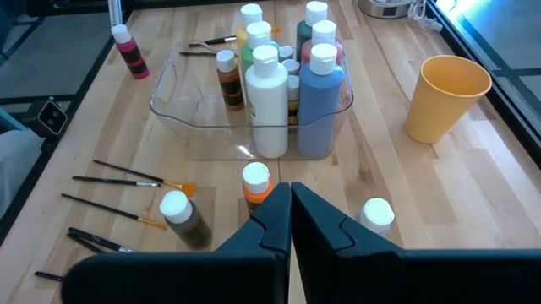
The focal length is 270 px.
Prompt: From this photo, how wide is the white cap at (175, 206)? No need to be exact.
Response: 3 cm

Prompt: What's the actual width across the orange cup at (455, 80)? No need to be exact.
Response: 8 cm

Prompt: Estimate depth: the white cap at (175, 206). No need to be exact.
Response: 26 cm

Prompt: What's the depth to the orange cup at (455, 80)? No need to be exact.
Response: 37 cm

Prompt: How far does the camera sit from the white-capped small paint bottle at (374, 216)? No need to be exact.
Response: 24 cm

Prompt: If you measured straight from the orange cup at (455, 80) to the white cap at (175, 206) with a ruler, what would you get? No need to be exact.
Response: 40 cm

